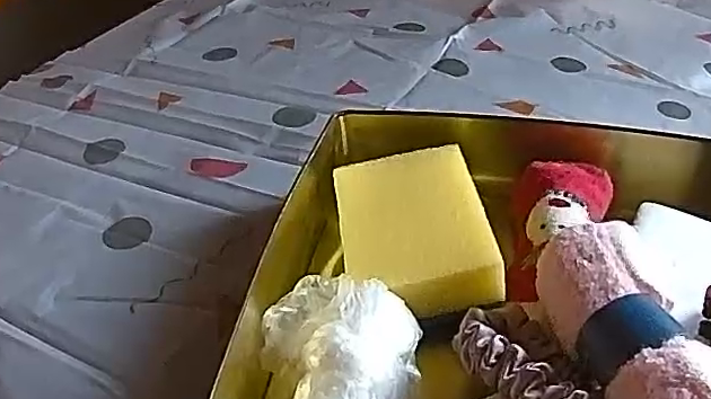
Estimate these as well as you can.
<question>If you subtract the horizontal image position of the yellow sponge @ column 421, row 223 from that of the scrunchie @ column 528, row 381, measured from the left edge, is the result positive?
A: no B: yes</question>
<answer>B</answer>
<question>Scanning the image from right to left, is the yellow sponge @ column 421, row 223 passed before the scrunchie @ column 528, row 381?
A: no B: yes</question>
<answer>A</answer>
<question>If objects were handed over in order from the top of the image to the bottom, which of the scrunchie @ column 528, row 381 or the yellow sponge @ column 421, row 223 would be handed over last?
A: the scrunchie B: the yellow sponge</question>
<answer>A</answer>
